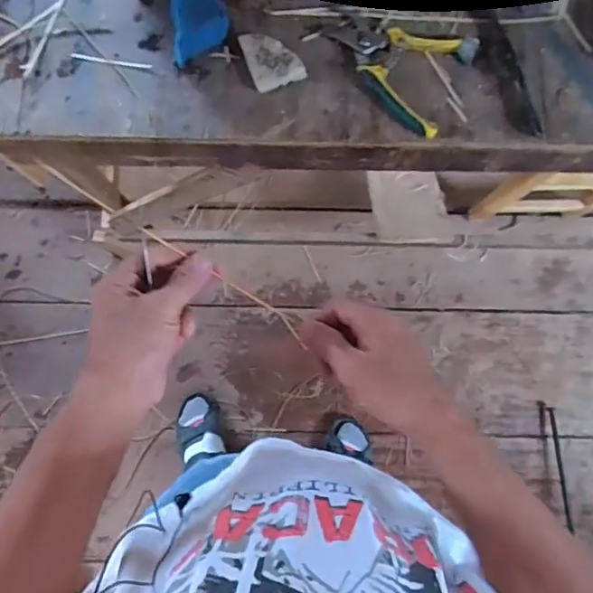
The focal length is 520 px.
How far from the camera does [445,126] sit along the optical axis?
0.623 meters

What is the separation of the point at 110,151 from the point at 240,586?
0.543m

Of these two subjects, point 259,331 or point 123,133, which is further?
point 259,331

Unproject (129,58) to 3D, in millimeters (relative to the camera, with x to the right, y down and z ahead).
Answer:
(-205, -292, 643)

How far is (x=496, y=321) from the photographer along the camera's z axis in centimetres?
130.9

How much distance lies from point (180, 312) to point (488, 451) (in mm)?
245

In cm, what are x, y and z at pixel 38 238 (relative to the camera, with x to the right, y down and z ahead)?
(-65.3, -14.8, 132.5)

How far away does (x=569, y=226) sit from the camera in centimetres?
133.9

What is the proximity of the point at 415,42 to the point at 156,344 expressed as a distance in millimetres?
495

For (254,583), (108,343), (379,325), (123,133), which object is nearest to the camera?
(254,583)

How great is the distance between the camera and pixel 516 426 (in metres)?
1.272

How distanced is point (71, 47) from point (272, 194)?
72.6 centimetres

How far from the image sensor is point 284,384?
50.20 inches

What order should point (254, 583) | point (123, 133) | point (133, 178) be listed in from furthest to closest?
point (133, 178) > point (123, 133) > point (254, 583)

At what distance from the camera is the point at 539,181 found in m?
1.065

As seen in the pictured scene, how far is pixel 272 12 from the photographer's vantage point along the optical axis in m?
0.639

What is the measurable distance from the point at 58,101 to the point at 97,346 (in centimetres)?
40.0

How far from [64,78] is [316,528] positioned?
58.6 cm

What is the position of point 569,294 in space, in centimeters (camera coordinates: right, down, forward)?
(67.7, -0.6, 129.6)

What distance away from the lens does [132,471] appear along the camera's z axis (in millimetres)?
1258

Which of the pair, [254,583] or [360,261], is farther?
[360,261]

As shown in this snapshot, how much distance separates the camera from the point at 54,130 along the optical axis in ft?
2.038

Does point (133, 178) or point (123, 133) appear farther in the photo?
point (133, 178)
